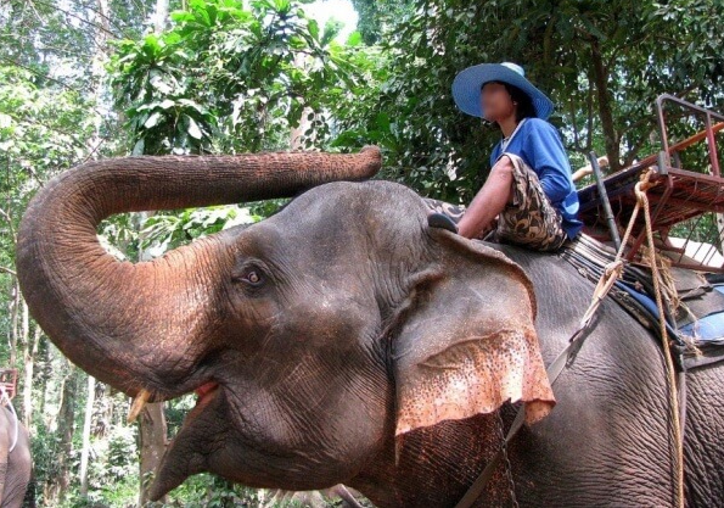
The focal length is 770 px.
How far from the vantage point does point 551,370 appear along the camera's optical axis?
2203 millimetres

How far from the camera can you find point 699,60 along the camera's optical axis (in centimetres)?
562

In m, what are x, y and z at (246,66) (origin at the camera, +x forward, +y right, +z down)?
(6.10, -0.92, -1.49)

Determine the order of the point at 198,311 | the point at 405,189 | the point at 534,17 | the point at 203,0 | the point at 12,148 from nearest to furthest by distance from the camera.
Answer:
the point at 198,311 → the point at 405,189 → the point at 534,17 → the point at 203,0 → the point at 12,148

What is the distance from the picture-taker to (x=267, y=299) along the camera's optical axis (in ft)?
6.91

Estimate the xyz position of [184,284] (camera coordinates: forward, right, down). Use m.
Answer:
(2.07, -0.48, 0.08)

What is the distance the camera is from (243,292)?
2112 mm

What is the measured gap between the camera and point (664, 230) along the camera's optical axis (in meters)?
3.09

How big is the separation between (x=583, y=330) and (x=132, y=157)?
1.41 metres

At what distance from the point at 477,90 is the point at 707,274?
124 cm

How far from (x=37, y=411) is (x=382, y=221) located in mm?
25614

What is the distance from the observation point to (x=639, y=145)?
275 inches

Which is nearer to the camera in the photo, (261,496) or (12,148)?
(261,496)

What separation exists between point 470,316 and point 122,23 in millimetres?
16847

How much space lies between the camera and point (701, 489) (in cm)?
231

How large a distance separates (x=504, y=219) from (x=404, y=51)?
452 cm

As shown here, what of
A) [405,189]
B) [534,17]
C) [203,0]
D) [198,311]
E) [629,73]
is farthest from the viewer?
[629,73]

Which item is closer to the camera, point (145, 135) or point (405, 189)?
point (405, 189)

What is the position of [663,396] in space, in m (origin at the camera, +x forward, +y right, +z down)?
(2.30, 0.90, 0.43)

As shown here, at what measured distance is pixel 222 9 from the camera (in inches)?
247

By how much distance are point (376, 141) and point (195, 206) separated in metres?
3.64

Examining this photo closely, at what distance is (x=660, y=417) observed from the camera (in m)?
2.27

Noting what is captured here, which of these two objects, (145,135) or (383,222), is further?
(145,135)
